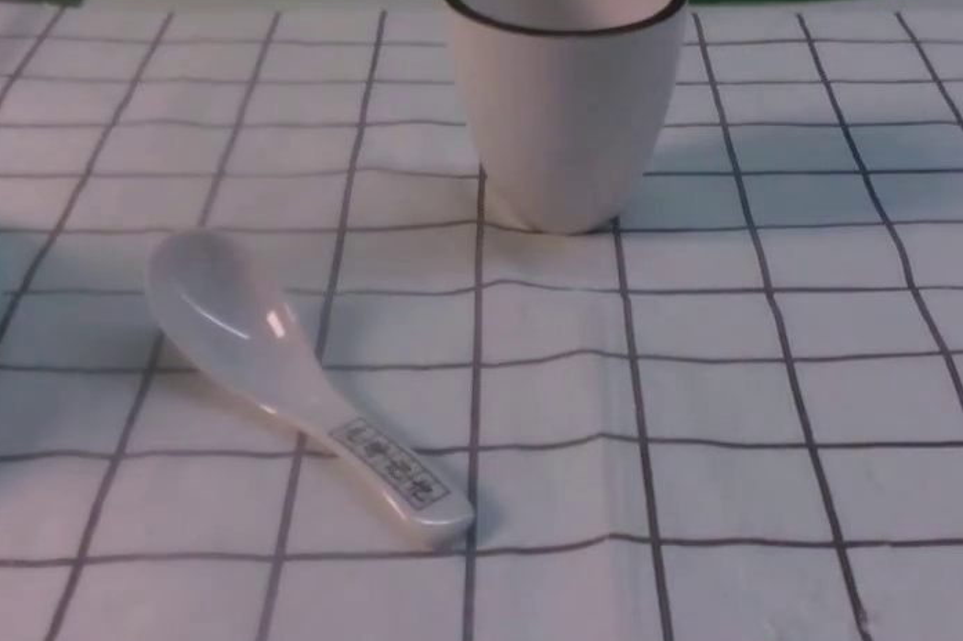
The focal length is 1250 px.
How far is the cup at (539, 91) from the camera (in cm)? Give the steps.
Actual size ≈ 6.8 cm
Edge pixels: (459, 91), (670, 91)
Size in pixels = 670 - 459 = 211 px
Distance = focal length × actual size / size in pixels = 1250 × 6.8 / 211 = 40.3 cm
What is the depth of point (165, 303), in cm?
36.1
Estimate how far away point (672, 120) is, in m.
0.505
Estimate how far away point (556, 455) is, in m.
0.348
